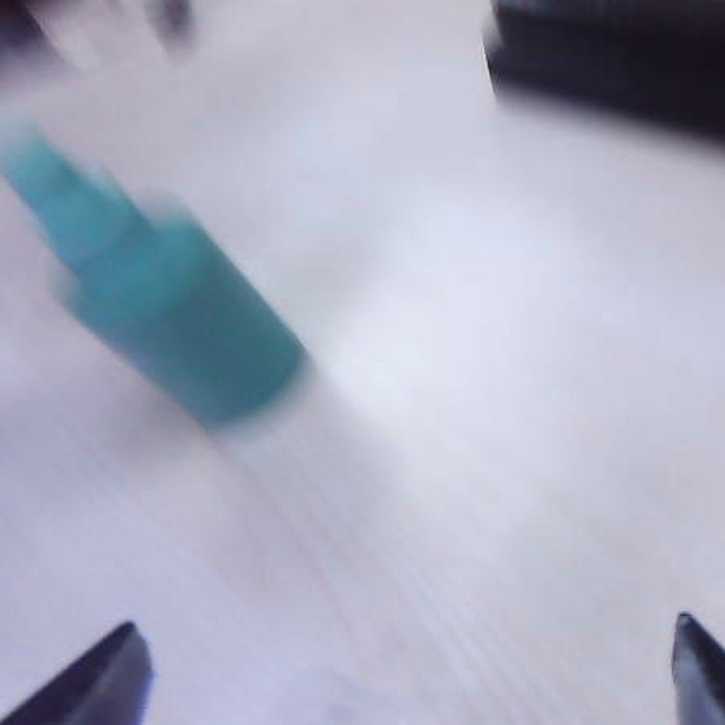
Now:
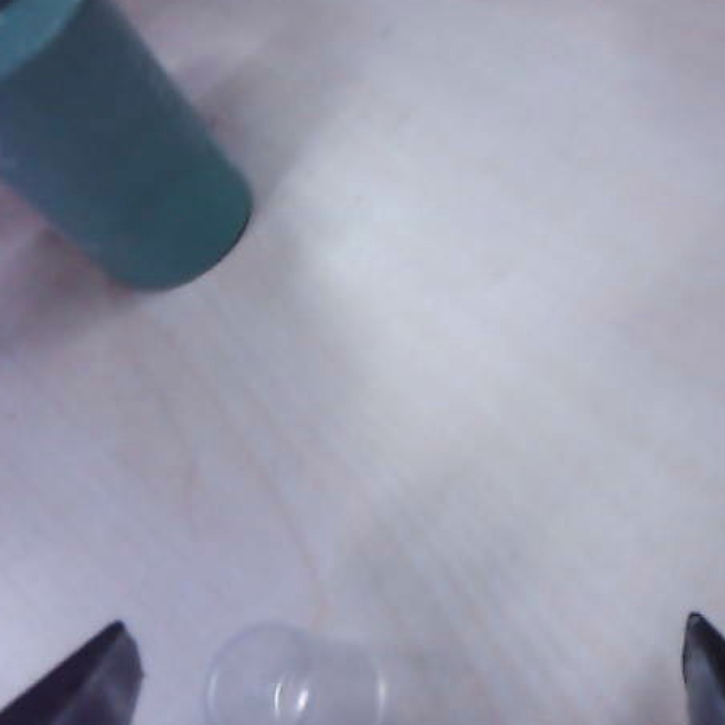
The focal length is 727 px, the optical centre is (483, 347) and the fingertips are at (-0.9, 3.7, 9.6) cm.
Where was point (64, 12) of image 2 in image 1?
[191, 264]
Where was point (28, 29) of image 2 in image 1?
[164, 280]
